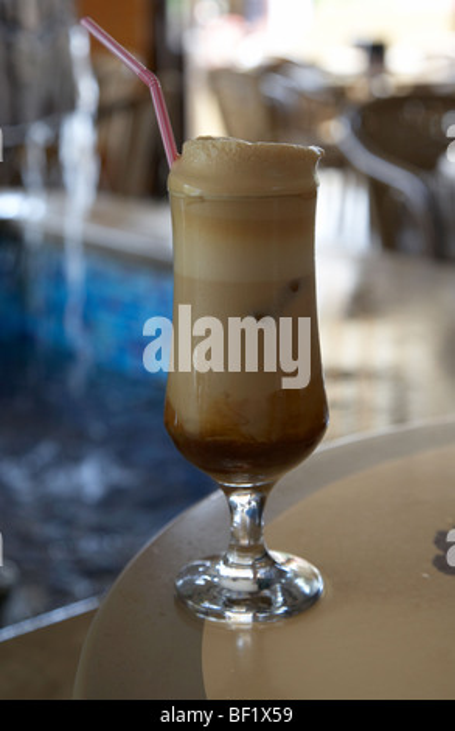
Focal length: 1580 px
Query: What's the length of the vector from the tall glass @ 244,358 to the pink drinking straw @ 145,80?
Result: Around 126mm
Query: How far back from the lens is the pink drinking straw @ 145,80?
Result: Around 672mm
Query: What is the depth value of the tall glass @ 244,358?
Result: Around 661mm
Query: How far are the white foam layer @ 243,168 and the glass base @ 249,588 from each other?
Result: Around 177mm
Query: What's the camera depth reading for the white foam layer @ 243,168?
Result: Around 633mm
